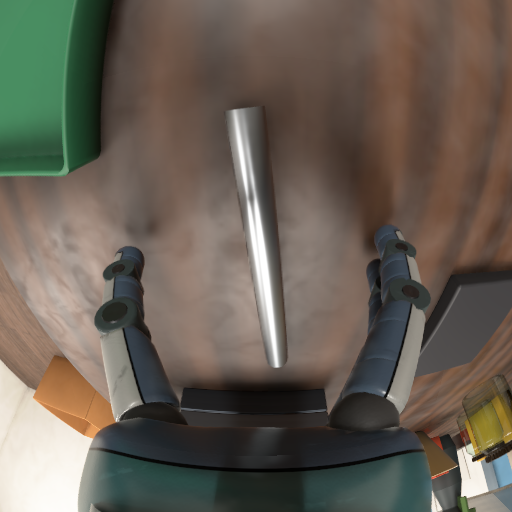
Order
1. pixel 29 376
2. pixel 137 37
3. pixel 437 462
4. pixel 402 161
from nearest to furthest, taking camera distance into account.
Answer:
pixel 137 37 → pixel 402 161 → pixel 437 462 → pixel 29 376

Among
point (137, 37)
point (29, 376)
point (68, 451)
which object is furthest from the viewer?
point (29, 376)

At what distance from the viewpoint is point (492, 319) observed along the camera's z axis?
150 mm

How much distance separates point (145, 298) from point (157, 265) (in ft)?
0.10

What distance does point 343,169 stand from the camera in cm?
10.6

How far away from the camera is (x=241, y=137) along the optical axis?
0.283 feet

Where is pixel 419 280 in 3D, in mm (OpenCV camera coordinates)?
(56, 8, 74)

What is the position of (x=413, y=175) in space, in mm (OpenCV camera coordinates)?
(78, -40, 105)

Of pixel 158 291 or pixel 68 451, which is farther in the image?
pixel 68 451

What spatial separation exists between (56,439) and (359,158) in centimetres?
451.0

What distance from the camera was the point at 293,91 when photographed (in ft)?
0.29

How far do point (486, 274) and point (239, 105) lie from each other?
0.20 metres

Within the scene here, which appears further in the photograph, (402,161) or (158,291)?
(158,291)

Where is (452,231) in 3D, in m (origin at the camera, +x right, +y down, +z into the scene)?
(0.118, -0.015, 0.121)

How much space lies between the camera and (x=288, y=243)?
0.13 m

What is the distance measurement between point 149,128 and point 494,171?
0.616 ft

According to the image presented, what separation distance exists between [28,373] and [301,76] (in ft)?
14.23

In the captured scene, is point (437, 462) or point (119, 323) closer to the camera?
point (119, 323)

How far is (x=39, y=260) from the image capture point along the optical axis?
0.14m

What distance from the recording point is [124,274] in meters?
0.10

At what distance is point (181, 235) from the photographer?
0.419 feet

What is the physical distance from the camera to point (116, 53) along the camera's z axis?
0.07 m

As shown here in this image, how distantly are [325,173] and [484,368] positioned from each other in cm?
38.3
